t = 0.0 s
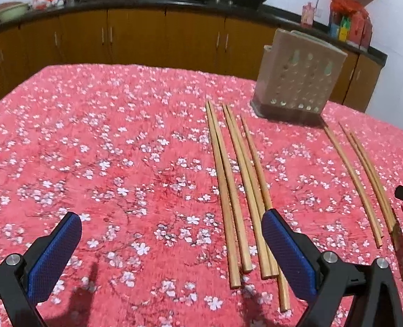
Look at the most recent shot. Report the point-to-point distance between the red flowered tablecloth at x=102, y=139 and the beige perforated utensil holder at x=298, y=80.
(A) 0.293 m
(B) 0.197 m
(A) 0.293 m
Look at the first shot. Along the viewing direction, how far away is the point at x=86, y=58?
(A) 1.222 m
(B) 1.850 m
(A) 1.222 m
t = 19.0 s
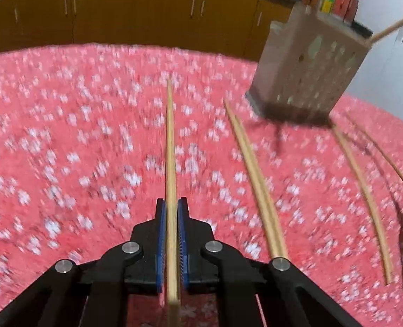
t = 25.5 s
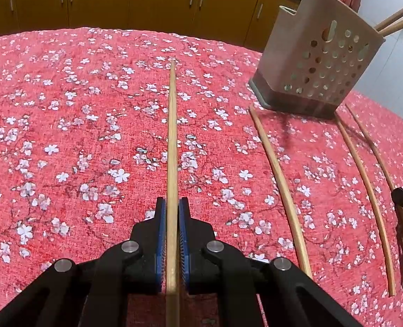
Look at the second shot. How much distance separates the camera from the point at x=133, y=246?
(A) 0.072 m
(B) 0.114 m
(A) 0.072 m
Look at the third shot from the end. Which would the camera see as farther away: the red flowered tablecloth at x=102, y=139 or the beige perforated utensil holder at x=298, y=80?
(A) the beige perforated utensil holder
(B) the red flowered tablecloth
(A) the beige perforated utensil holder
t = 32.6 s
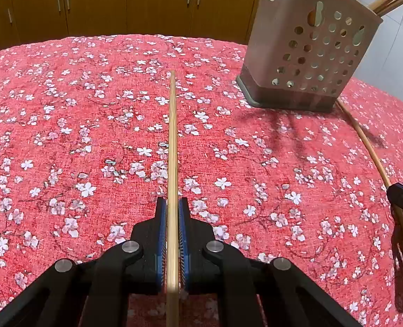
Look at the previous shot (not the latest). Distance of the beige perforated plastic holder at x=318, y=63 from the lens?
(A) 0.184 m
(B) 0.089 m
(A) 0.184 m
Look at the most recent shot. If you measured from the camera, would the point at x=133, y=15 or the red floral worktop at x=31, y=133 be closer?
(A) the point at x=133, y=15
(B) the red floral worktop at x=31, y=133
(B) the red floral worktop at x=31, y=133
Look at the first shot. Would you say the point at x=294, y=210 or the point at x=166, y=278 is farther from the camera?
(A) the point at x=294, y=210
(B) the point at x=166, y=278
(A) the point at x=294, y=210
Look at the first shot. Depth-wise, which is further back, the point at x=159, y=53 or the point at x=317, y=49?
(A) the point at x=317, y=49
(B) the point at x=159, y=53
(B) the point at x=159, y=53
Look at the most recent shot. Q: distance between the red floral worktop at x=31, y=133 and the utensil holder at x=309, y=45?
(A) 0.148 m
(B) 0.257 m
(B) 0.257 m
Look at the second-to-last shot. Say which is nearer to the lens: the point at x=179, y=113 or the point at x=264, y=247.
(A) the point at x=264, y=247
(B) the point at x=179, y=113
(A) the point at x=264, y=247
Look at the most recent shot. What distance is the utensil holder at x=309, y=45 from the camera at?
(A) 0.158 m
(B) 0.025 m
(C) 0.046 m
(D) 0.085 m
(A) 0.158 m
